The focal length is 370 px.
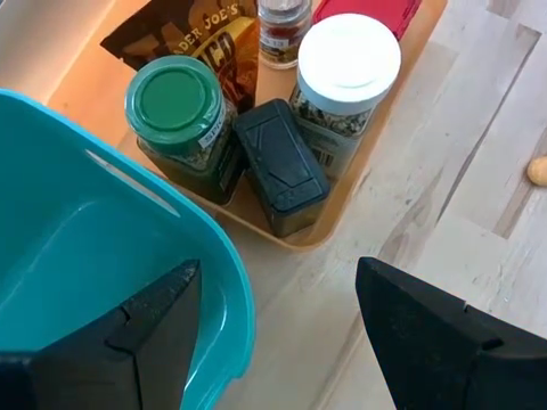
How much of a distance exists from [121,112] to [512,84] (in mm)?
292

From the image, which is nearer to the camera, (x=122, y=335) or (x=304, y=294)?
(x=122, y=335)

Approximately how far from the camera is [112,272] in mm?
252

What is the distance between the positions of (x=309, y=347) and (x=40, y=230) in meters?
0.20

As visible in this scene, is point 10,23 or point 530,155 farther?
point 530,155

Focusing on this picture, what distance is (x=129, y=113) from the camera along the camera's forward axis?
6.39 inches

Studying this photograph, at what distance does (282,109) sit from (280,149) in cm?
2.1

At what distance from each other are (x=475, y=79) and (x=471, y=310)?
0.852 feet

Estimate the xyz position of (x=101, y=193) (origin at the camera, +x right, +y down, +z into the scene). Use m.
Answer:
(-0.124, -0.009, 0.257)

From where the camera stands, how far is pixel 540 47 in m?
0.29

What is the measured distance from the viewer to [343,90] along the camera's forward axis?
162 mm

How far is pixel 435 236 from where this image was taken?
0.26 m

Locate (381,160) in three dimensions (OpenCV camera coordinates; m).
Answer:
(0.076, -0.032, 0.269)

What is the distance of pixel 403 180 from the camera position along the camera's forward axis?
0.27m

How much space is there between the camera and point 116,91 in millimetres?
284

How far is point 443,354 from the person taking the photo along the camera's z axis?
0.225 ft

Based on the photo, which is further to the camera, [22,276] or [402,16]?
[22,276]
